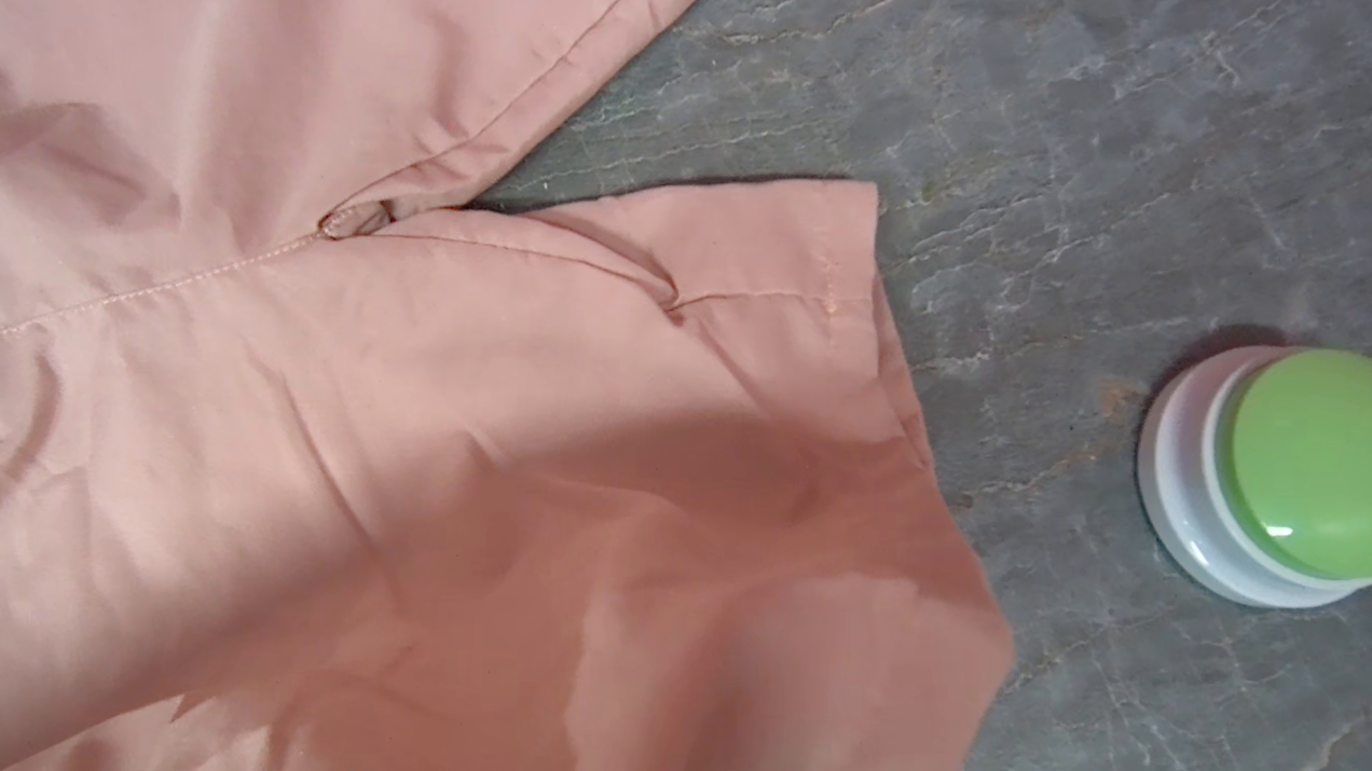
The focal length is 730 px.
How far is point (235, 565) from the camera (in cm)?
23.5
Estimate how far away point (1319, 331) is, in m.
0.28
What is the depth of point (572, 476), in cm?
23.5
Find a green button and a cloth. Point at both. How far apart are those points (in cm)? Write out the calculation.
Green button: pixel (1335, 473), depth ≈ 23.0 cm
Cloth: pixel (243, 564), depth ≈ 23.4 cm
Offset in the image plane ≈ 34.9 cm
Depth offset = 23.4 - 23.0 = 0.4 cm
Total distance = sqrt(offset in the image plane^2 + depth offset^2) = sqrt(34.9^2 + 0.4^2) = 34.9 cm
